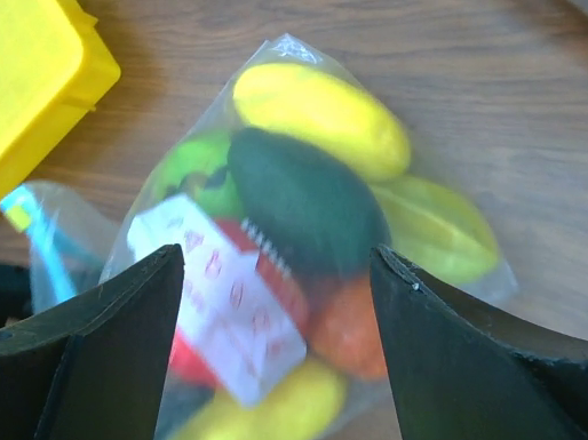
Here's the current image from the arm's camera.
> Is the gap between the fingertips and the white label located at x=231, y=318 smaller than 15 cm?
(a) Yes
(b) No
a
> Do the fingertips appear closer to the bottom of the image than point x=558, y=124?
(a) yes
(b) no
a
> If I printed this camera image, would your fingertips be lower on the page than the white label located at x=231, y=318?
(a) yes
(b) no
b
